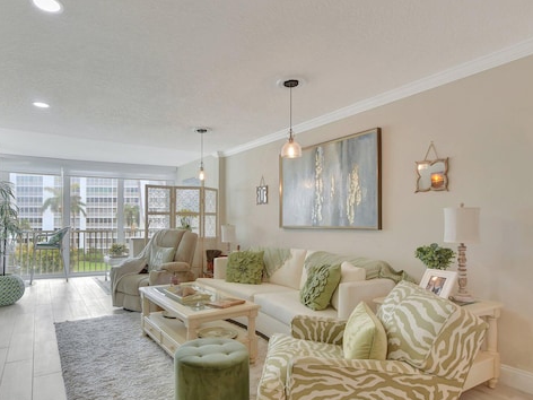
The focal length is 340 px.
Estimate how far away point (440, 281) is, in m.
2.496
